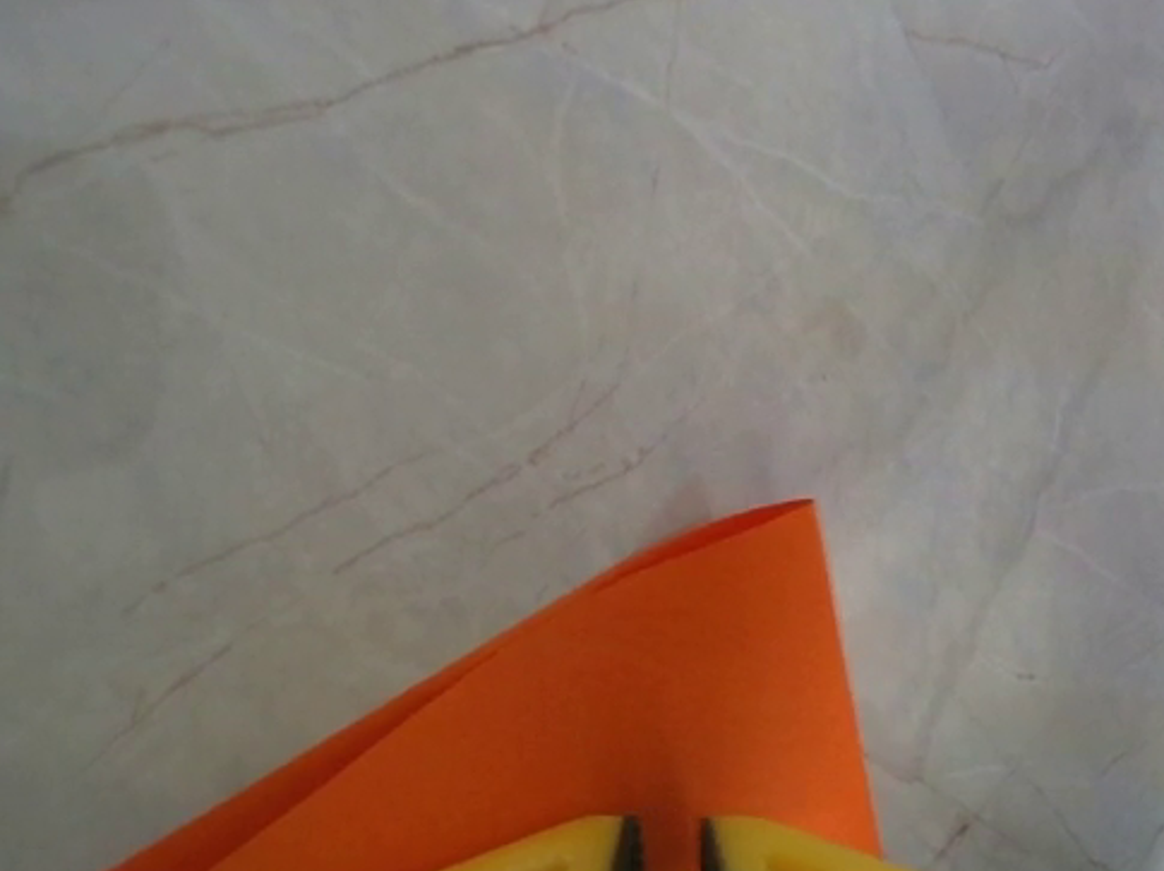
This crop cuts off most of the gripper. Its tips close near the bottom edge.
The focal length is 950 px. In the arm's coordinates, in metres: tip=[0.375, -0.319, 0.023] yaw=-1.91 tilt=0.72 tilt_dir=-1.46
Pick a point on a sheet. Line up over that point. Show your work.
Sheet: pixel (651, 697)
Going straight down, the gripper lands at: (658, 858)
Gap right in the picture ≈ -0.001 m
Gap up in the picture ≈ 0.017 m
Picture right, in the arm's axes = (cos(yaw), sin(yaw)) = (cos(-1.91), sin(-1.91)) = (-0.333, -0.943)
Picture up, in the arm's axes = (-sin(yaw), cos(yaw)) = (0.943, -0.333)
Move = gap right × picture right + gap up × picture up = -0.001 × (-0.333, -0.943) + 0.017 × (0.943, -0.333) = (0.016, -0.005) m
Target = tip + move = (0.375, -0.319) + (0.016, -0.005) = (0.391, -0.324) m
Distance to move = √(0.016² + (-0.005)²) = 0.017 m
Lined up already (within 0.02 m)? 0.017 < 0.02, so yes
